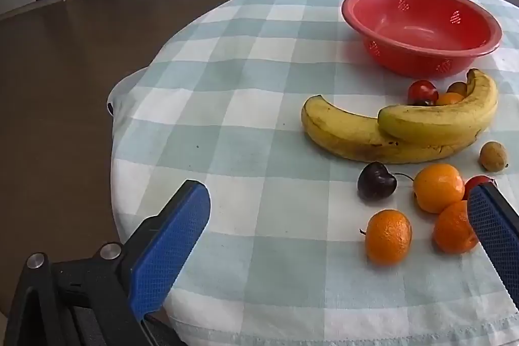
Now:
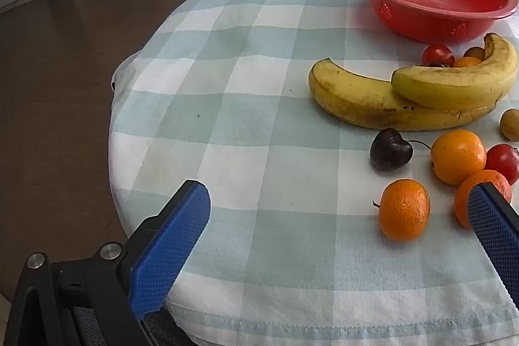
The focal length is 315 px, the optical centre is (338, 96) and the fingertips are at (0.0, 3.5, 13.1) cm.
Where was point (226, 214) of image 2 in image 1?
[225, 240]
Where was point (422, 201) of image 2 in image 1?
[404, 229]
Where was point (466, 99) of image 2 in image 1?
[447, 136]
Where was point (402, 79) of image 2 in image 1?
[387, 118]
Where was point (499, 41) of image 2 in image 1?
[480, 77]
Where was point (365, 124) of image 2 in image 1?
[353, 157]
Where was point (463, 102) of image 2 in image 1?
[444, 138]
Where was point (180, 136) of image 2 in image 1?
[180, 165]
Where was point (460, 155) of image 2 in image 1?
[440, 187]
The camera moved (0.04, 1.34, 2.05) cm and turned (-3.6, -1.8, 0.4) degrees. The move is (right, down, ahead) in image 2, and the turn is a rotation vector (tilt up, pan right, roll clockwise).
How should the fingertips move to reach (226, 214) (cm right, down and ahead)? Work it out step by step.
Same point in image 1: (225, 240)
Lens distortion: too large to triangulate
Estimated depth ≈ 19.8 cm
Right of the camera ≈ -7.8 cm
Down from the camera ≈ 8.2 cm
Offset = (right, down, depth) − fingertips = (-7.8, 8.2, 19.8) − (0.0, 3.5, 13.1) = (-7.8, 4.7, 6.7) cm
Between the fingers? no
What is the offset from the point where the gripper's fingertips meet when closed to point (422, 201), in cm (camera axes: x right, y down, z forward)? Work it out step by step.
Same point in image 1: (404, 229)
Lens distortion: too large to triangulate
Estimated depth ≈ 17.4 cm
Right of the camera ≈ 5.0 cm
Down from the camera ≈ 6.2 cm
Offset = (right, down, depth) − fingertips = (5.0, 6.2, 17.4) − (0.0, 3.5, 13.1) = (5.0, 2.7, 4.3) cm
Between the fingers? no
